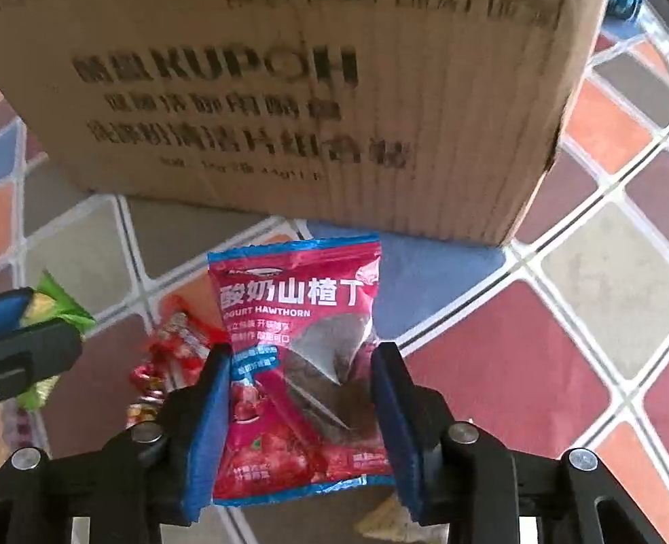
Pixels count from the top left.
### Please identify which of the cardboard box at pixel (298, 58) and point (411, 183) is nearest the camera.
cardboard box at pixel (298, 58)

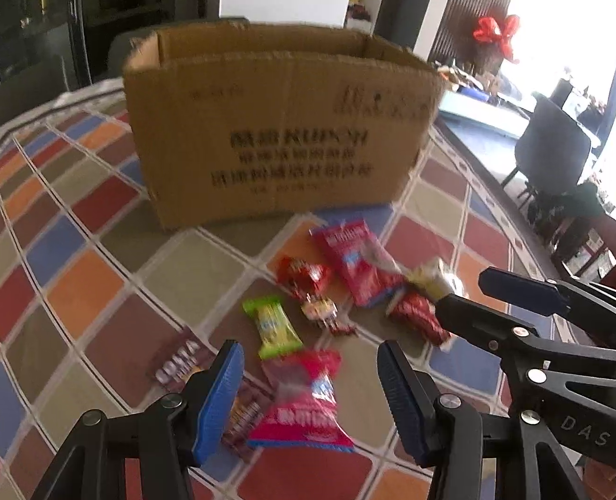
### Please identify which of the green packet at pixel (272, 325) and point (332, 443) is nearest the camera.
point (332, 443)

